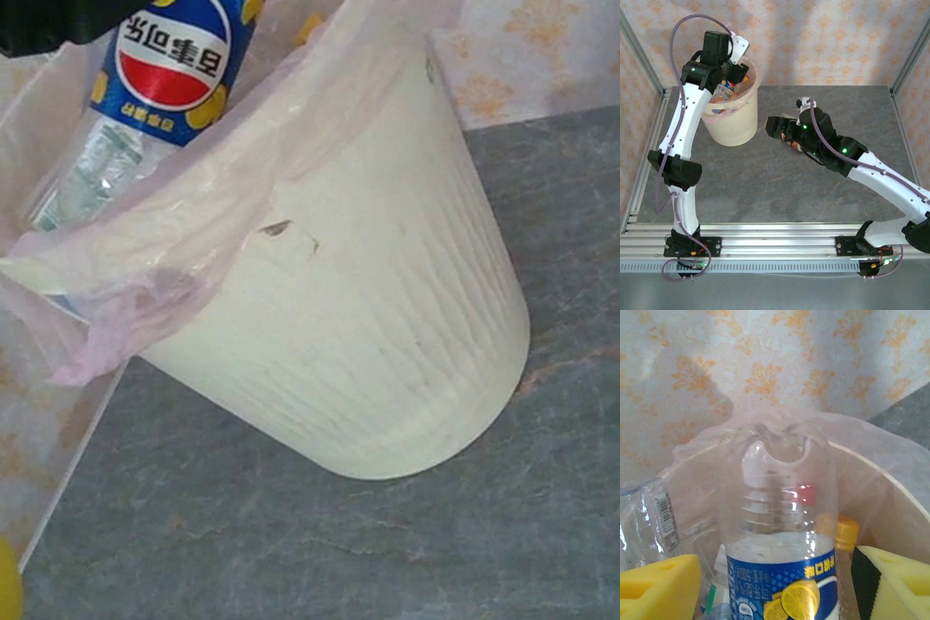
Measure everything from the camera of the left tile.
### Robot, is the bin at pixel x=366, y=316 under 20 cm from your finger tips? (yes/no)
No

